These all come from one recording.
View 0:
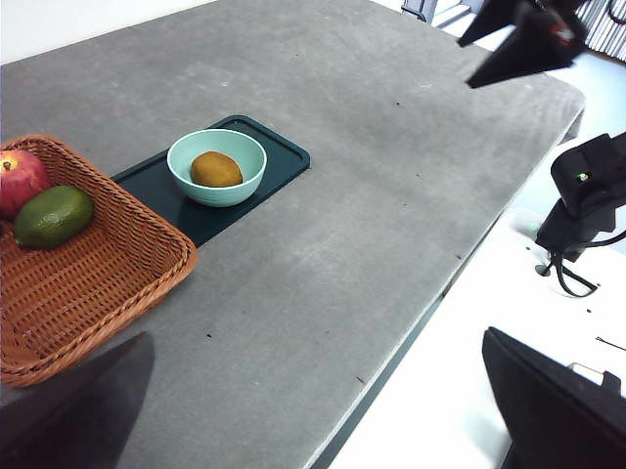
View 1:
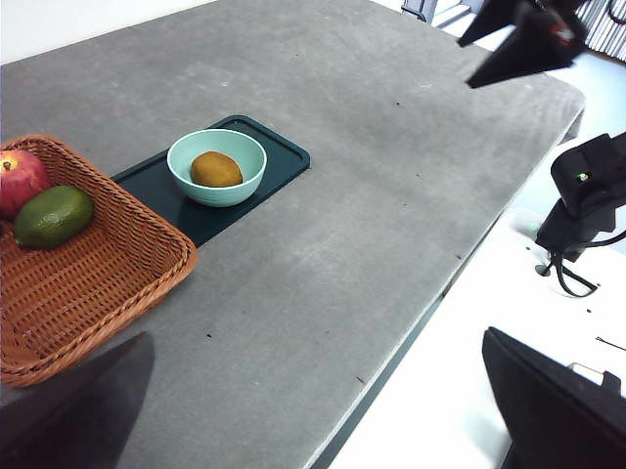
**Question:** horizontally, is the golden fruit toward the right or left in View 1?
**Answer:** Left.

